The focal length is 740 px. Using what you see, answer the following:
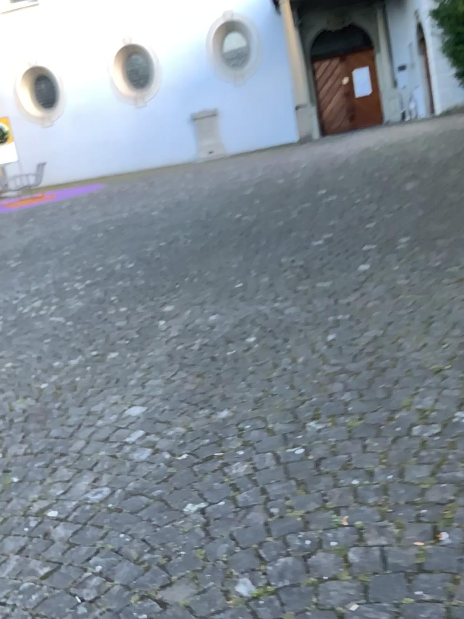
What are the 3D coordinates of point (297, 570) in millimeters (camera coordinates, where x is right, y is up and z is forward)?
(173, -690, 1978)

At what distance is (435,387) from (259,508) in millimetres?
956

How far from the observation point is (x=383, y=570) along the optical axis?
1.91 meters

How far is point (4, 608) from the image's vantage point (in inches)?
82.2

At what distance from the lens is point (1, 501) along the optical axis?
8.94 feet

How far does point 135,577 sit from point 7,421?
1.62 metres

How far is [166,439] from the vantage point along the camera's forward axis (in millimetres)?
2948

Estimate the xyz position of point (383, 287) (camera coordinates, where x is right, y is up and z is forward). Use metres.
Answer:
(0.89, 0.13, 4.40)

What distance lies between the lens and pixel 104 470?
9.17ft

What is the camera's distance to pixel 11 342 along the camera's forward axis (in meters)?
4.85

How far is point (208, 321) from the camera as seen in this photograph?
444 centimetres

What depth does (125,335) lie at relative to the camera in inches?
177

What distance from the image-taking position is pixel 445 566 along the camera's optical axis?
73.8 inches

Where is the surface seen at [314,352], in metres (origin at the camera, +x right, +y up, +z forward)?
(0.39, -0.21, 3.56)

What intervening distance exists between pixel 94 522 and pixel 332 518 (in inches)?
31.4
